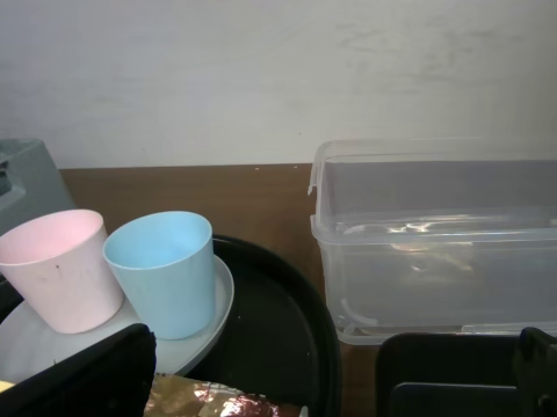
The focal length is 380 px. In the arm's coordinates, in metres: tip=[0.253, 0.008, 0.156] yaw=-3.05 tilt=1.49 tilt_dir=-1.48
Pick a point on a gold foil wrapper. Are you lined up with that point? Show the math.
Gold foil wrapper: pixel (185, 397)
Where the gripper would land if it went straight down: below the picture
Error right in the picture: about -0.100 m
Error up in the picture: about 0.082 m
Picture right, in the arm's axes = (cos(yaw), sin(yaw)) = (cos(-3.05), sin(-3.05)) = (-0.996, -0.091)
Picture up, in the arm's axes = (-sin(yaw), cos(yaw)) = (0.091, -0.996)
Move = error right * picture right + error up * picture up = -0.100 * (-0.996, -0.091) + 0.082 * (0.091, -0.996) = (0.107, -0.073) m
Goal = tip + move = (0.253, 0.008) + (0.107, -0.073) = (0.360, -0.065) m
Distance to move = sqrt(0.107^2 + (-0.073)^2) = 0.130 m
Lined up (within 0.02 m)? 0.130 >= 0.02, so no
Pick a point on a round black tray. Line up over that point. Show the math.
Round black tray: pixel (272, 358)
Where the gripper would land if it went straight down: below the picture
Error right in the picture: about -0.054 m
Error up in the picture: about 0.132 m
Picture right, in the arm's axes = (cos(yaw), sin(yaw)) = (cos(-3.05), sin(-3.05)) = (-0.996, -0.091)
Picture up, in the arm's axes = (-sin(yaw), cos(yaw)) = (0.091, -0.996)
Move = error right * picture right + error up * picture up = -0.054 * (-0.996, -0.091) + 0.132 * (0.091, -0.996) = (0.066, -0.127) m
Goal = tip + move = (0.253, 0.008) + (0.066, -0.127) = (0.319, -0.119) m
Distance to move = sqrt(0.066^2 + (-0.127)^2) = 0.143 m
Lined up already (within 0.02 m)? 0.143 >= 0.02, so no
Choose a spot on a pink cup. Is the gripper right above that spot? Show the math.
Pink cup: pixel (52, 283)
Where the gripper would land if it went straight down: below the picture
Error right in the picture: about -0.210 m
Error up in the picture: about 0.144 m
Picture right, in the arm's axes = (cos(yaw), sin(yaw)) = (cos(-3.05), sin(-3.05)) = (-0.996, -0.091)
Picture up, in the arm's axes = (-sin(yaw), cos(yaw)) = (0.091, -0.996)
Move = error right * picture right + error up * picture up = -0.210 * (-0.996, -0.091) + 0.144 * (0.091, -0.996) = (0.222, -0.124) m
Goal = tip + move = (0.253, 0.008) + (0.222, -0.124) = (0.475, -0.116) m
Distance to move = sqrt(0.222^2 + (-0.124)^2) = 0.254 m
Lined up (within 0.02 m)? 0.254 >= 0.02, so no
